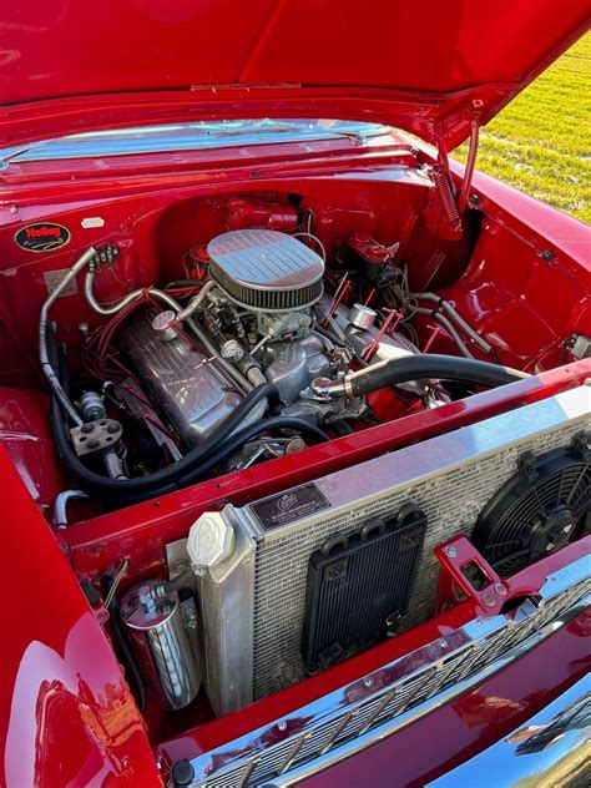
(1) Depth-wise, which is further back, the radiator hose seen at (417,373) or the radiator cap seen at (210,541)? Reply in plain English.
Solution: Comparing how far the radiator hose seen at (417,373) and the radiator cap seen at (210,541) are from the camera, the farther is the radiator hose.
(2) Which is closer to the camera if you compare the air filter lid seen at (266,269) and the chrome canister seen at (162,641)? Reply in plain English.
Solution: Comparing the air filter lid seen at (266,269) with the chrome canister seen at (162,641), the nearer to the camera is the chrome canister.
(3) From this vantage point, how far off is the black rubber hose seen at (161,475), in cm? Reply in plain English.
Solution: The black rubber hose seen at (161,475) has a depth from the camera of 155 cm.
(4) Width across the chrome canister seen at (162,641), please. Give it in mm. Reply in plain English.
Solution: For the chrome canister seen at (162,641), the width is 78 mm.
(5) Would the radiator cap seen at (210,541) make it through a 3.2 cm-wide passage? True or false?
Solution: false
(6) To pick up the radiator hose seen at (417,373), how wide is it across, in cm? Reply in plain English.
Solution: The estimated width of the radiator hose seen at (417,373) is 4 cm.
